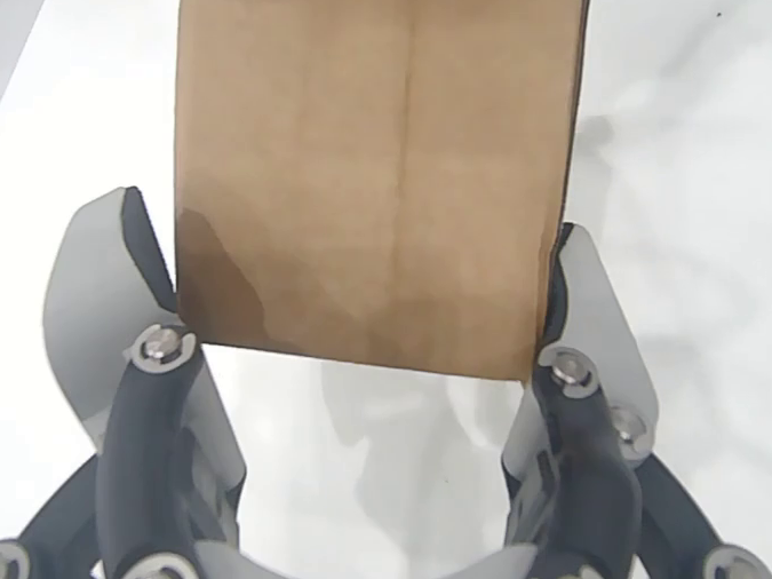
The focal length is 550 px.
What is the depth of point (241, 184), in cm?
12.0
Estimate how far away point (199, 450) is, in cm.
8.6
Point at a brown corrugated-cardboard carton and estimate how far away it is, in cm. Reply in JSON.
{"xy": [377, 84], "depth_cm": 11.3}
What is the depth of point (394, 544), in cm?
17.8
